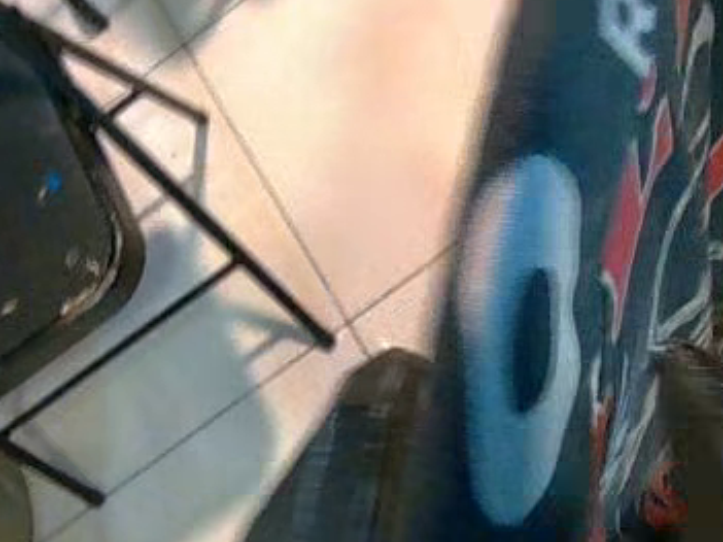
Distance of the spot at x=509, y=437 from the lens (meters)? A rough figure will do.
Somewhere near 0.08 meters.
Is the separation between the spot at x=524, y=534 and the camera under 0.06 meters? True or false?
False.
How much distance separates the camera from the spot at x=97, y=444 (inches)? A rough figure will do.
The spot at x=97, y=444 sits about 45 inches away.
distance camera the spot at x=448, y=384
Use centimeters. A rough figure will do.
Roughly 7 centimeters.
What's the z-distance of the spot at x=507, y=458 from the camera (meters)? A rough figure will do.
0.08 meters.
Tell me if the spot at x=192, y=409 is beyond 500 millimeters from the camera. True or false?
True.
